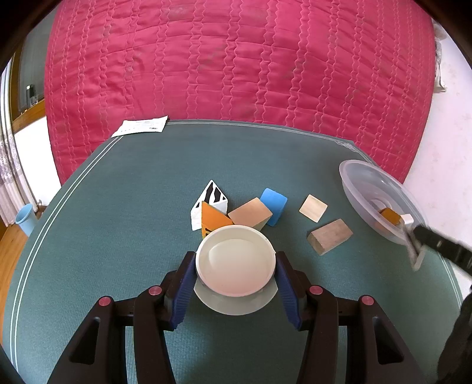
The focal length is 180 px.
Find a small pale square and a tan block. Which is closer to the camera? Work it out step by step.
Small pale square: pixel (313, 207), depth ≈ 22.2 cm
Tan block: pixel (250, 213), depth ≈ 19.2 cm
Depths: 19.2 < 22.2
Answer: tan block
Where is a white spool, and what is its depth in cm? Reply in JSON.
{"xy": [235, 264], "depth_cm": 10.6}
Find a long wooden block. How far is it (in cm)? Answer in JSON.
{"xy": [329, 236], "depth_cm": 18.6}
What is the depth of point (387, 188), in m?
0.304
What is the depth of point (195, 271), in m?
0.104
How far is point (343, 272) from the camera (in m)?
0.165
